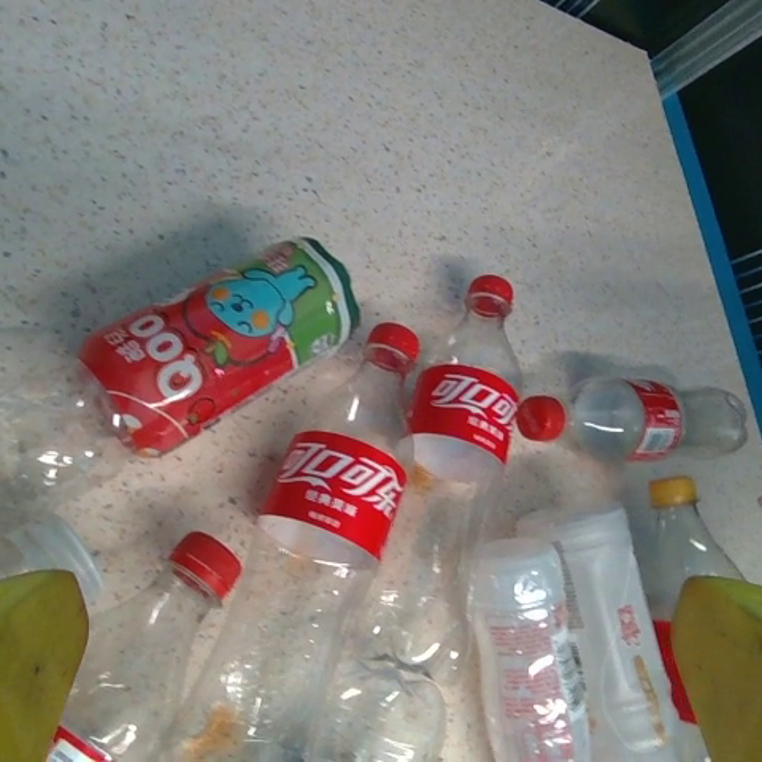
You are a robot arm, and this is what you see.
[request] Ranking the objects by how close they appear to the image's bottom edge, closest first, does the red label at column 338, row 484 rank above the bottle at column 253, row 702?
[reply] No.
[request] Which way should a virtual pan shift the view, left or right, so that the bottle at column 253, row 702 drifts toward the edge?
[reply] Right.
